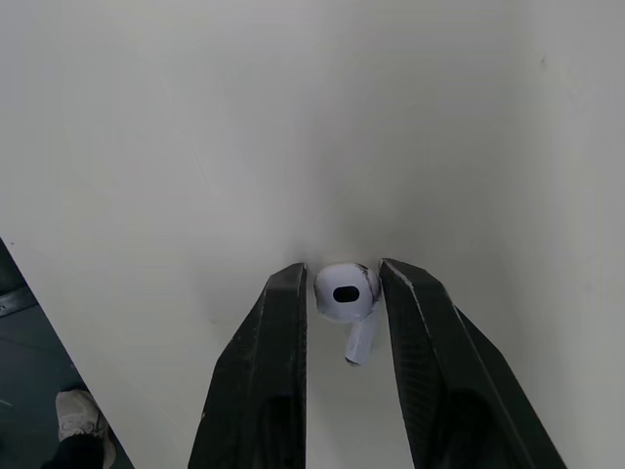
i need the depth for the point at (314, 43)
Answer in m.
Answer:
0.084 m.
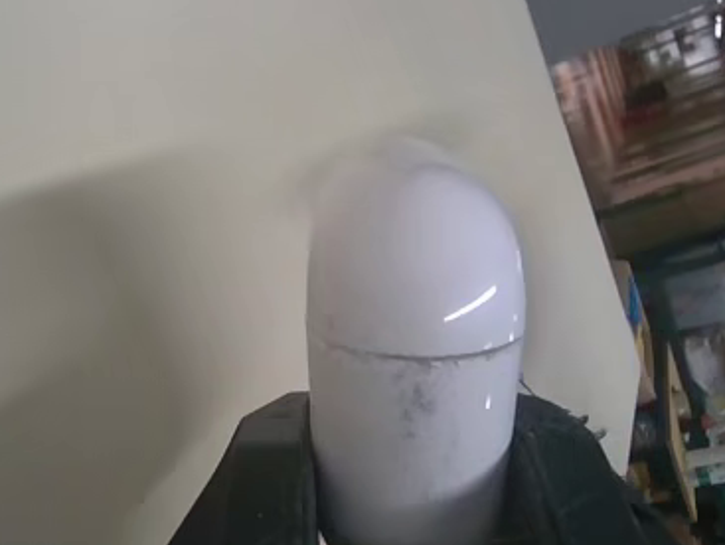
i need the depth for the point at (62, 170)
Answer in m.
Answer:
0.110 m.
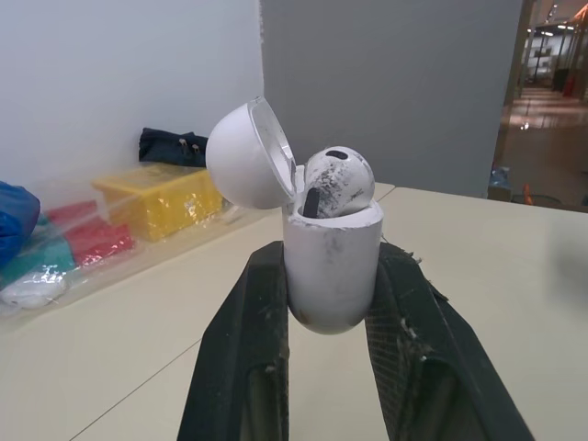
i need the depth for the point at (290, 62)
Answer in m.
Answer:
0.856 m.
